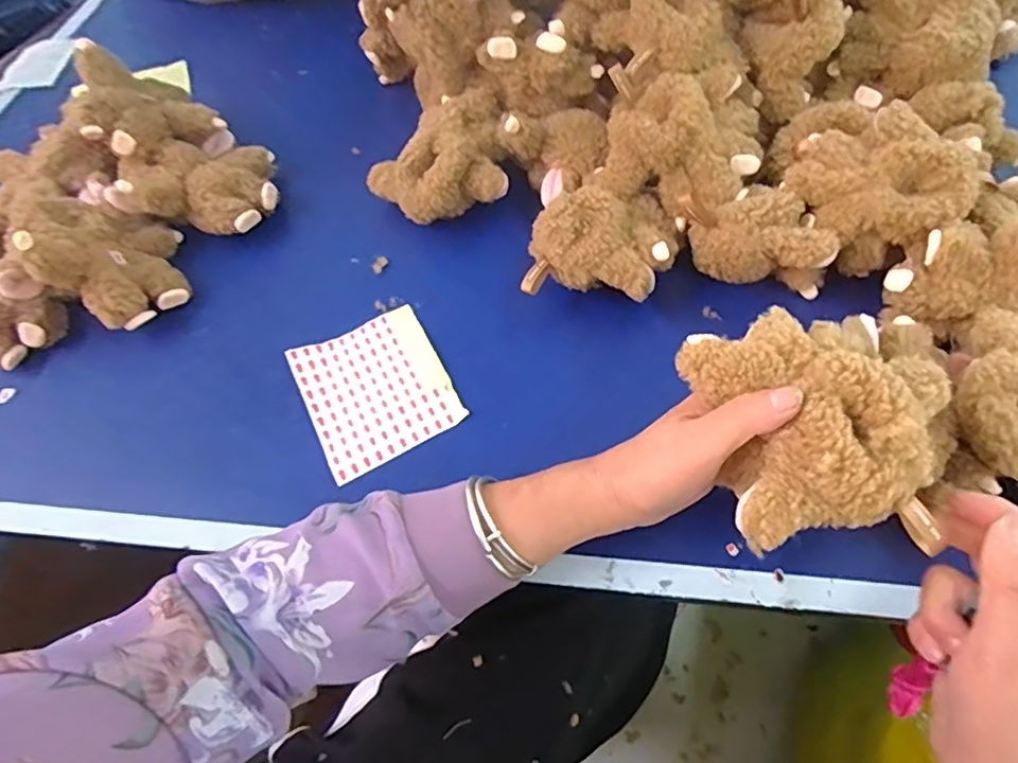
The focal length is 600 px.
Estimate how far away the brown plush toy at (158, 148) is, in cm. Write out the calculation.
Edge pixels: (66, 103), (273, 212)
True size ~ 20.8 cm
Size in pixels = sqrt((273 - 66)**2 + (212 - 103)**2) = 234 px
Depth = focal length * true size / size in pixels = 600 * 20.8 / 234 = 53.3 cm
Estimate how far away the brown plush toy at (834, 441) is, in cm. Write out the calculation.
Edge pixels: (679, 376), (950, 376)
True size ~ 13.7 cm
Size in pixels = 950 - 679 = 271 px
Depth = focal length * true size / size in pixels = 600 * 13.7 / 271 = 30.3 cm
